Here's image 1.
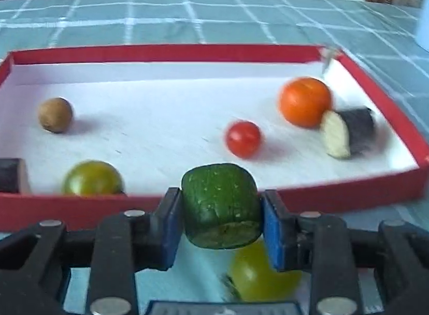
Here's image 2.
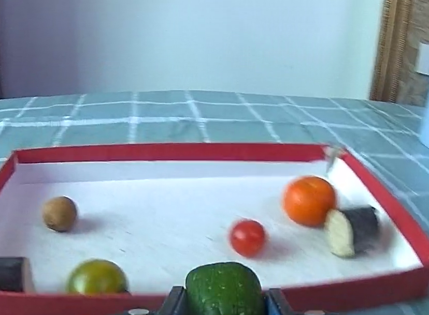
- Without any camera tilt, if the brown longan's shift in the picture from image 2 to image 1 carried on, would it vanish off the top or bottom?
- Top
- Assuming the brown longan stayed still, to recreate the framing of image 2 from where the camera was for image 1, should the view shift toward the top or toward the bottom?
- Toward the top
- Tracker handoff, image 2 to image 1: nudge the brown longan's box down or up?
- Up
